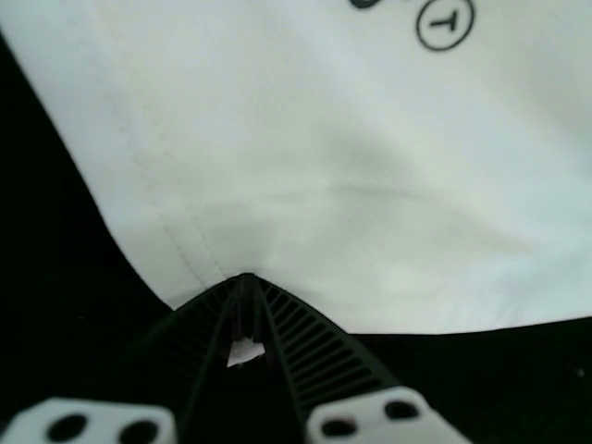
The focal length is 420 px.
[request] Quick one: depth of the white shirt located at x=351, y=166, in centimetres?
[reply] Depth: 13.9 cm.
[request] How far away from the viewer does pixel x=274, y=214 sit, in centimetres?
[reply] Depth: 14.3 cm.
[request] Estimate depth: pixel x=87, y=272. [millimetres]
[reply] Its depth is about 147 mm.
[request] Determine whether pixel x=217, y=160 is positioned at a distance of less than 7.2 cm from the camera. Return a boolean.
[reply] False
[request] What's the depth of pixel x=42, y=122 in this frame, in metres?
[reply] That's 0.132 m.
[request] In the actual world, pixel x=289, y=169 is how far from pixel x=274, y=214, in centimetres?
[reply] Roughly 1.6 cm in a straight line.
